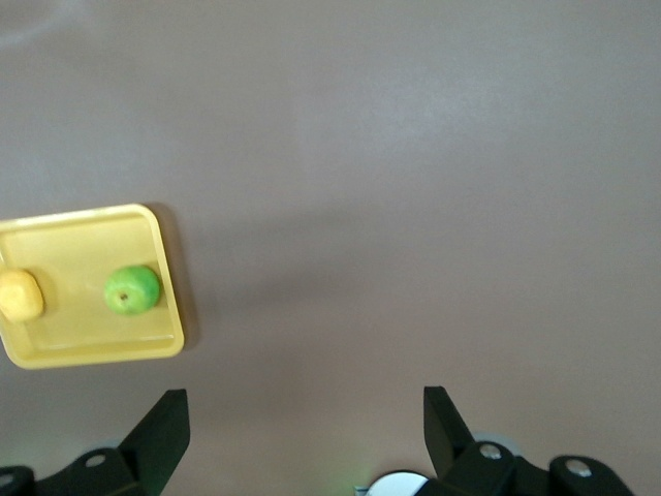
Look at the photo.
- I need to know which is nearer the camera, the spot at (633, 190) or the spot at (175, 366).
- It's the spot at (633, 190).
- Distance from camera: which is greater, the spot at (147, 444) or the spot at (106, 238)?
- It's the spot at (106, 238).
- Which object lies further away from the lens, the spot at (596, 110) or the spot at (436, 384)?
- It would be the spot at (436, 384).
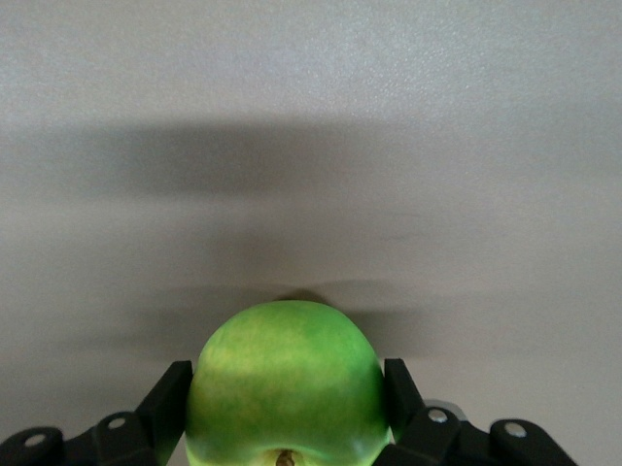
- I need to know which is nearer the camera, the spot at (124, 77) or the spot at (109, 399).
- It's the spot at (124, 77).
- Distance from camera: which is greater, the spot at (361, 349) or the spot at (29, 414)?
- It's the spot at (29, 414).
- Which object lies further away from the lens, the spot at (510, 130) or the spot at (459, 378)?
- It would be the spot at (459, 378).
